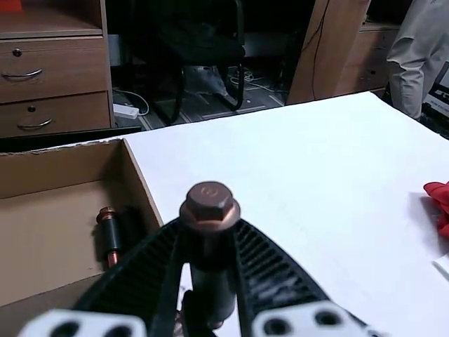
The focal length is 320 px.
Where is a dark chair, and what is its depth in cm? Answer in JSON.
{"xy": [203, 50], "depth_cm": 160.4}
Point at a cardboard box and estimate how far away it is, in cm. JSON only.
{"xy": [63, 168], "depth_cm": 32.3}
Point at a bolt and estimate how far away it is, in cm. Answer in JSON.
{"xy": [209, 205], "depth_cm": 11.1}
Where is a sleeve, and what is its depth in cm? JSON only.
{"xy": [109, 236], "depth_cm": 28.0}
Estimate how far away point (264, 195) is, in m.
0.379
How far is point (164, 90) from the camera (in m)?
1.930
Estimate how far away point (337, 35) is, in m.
1.692
